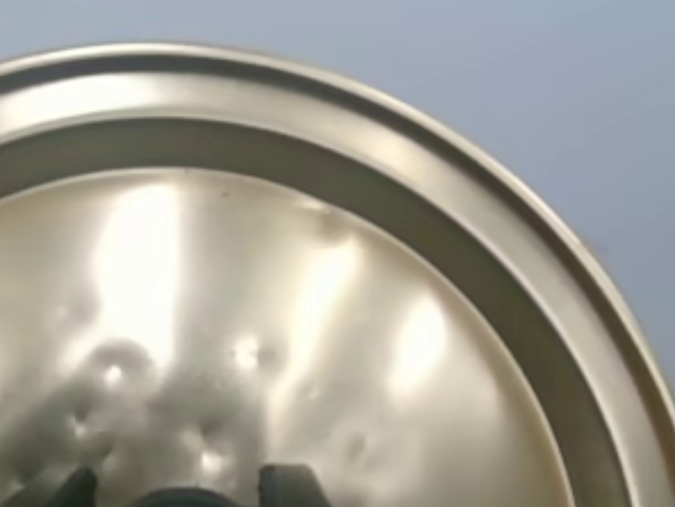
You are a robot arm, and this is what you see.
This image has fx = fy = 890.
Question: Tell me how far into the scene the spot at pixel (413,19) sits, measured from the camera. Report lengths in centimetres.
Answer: ~30.7 cm

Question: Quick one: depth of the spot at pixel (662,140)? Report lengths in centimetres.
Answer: ~32.4 cm

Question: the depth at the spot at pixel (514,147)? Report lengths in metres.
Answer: ~0.314 m

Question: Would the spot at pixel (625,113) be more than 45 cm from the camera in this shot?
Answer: No

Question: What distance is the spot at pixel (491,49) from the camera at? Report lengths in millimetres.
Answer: ~313 mm

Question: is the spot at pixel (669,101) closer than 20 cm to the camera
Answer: No

